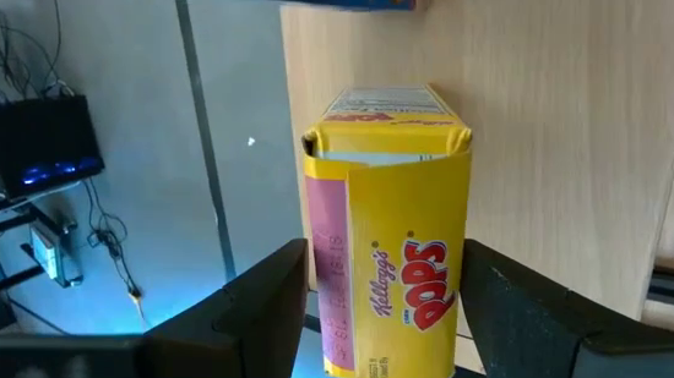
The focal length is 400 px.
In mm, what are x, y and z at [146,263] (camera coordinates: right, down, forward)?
(-1211, 476, 2562)

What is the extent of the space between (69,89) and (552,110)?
2834mm

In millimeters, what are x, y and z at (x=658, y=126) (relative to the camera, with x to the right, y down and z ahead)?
(128, -25, 151)

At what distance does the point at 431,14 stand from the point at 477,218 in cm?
10.4

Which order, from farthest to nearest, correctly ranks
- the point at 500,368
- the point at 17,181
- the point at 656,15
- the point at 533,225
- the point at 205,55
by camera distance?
the point at 17,181
the point at 205,55
the point at 533,225
the point at 656,15
the point at 500,368

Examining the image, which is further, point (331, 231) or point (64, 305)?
point (64, 305)

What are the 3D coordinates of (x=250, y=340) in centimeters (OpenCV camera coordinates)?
(-1.3, 2.4, 6.2)

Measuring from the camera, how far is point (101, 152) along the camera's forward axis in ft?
7.94

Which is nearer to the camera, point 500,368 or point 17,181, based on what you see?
point 500,368

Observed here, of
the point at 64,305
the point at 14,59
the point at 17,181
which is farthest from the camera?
the point at 64,305

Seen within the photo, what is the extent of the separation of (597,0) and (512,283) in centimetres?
13.5

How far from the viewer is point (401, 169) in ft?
0.28

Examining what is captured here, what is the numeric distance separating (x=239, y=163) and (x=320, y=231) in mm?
1754

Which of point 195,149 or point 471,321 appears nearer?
point 471,321

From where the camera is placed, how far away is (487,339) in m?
0.09

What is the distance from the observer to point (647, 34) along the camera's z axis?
0.14m

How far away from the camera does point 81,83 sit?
229.3cm

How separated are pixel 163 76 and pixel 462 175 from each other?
205.0 centimetres

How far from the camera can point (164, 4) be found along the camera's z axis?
1725 mm

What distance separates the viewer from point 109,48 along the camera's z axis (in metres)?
2.04

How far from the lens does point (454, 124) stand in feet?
0.29

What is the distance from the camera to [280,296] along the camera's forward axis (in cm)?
7.6

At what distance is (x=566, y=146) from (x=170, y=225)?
7.697 ft
